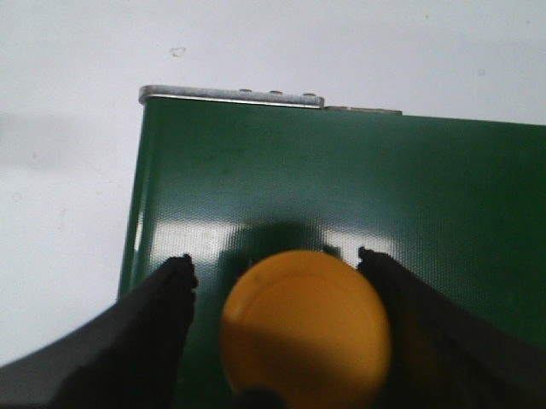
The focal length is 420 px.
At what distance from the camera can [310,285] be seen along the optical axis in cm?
10.1

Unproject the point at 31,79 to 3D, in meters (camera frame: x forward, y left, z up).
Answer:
(0.255, 0.147, 0.064)

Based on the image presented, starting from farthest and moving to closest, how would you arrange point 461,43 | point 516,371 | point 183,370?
point 461,43, point 183,370, point 516,371

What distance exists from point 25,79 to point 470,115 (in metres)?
0.266

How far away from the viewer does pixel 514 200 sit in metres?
0.169

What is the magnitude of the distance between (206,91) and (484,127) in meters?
0.117

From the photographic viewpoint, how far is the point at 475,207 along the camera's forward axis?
0.169m

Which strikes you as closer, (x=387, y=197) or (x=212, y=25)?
(x=387, y=197)

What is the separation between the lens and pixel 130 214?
17.7 centimetres

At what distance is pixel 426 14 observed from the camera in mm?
255

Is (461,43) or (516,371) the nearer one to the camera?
(516,371)

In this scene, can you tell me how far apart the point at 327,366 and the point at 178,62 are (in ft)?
0.689

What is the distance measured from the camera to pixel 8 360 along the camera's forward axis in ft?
0.760

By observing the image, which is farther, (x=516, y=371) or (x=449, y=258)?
(x=449, y=258)

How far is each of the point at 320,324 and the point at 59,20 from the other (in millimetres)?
256

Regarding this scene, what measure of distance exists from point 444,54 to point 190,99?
16.0 centimetres

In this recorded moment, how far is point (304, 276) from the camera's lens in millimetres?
102

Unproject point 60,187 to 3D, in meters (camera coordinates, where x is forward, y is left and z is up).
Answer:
(0.245, 0.124, -0.001)

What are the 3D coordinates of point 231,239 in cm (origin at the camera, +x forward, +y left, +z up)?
(17.1, 1.7, -2.2)

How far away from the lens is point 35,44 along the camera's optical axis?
259mm

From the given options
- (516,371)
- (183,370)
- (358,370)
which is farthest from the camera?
(183,370)

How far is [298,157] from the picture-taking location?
0.174 meters

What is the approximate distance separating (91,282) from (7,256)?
0.169ft
